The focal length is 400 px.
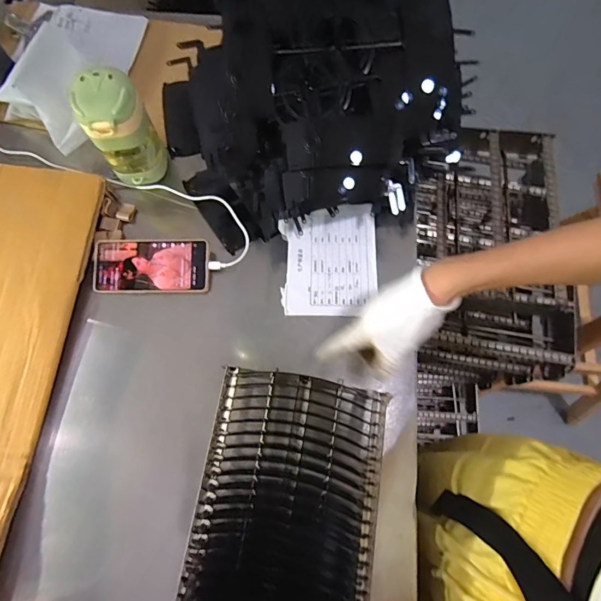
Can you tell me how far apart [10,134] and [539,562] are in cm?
93.9

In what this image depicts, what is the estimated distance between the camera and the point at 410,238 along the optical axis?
0.605 m

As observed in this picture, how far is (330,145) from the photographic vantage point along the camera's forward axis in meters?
0.601

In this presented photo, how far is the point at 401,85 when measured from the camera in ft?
1.835

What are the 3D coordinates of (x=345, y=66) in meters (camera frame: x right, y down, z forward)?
(0.056, -0.289, 0.496)

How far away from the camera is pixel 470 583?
371mm

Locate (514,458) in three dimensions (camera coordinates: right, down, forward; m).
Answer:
(0.220, 0.164, 0.414)

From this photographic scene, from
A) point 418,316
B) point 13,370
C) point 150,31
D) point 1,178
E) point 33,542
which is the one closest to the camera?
point 418,316

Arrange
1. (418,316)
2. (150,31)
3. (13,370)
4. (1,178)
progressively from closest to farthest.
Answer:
(418,316), (13,370), (1,178), (150,31)

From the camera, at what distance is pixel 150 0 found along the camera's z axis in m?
1.425

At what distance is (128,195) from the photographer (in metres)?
0.655

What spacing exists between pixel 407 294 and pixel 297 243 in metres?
0.240

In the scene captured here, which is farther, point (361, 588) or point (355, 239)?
point (355, 239)

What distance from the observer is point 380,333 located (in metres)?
0.406

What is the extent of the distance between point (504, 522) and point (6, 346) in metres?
0.630

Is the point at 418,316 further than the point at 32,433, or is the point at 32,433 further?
the point at 32,433

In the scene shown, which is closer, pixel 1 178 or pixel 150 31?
pixel 1 178

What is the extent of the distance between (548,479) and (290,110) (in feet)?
1.618

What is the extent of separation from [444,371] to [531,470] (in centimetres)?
53.4

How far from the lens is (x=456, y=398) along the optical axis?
37.93 inches

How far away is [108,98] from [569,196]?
2.030 metres

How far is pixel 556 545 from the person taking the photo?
0.322 m

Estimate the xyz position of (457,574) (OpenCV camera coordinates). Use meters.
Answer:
(0.154, 0.268, 0.393)
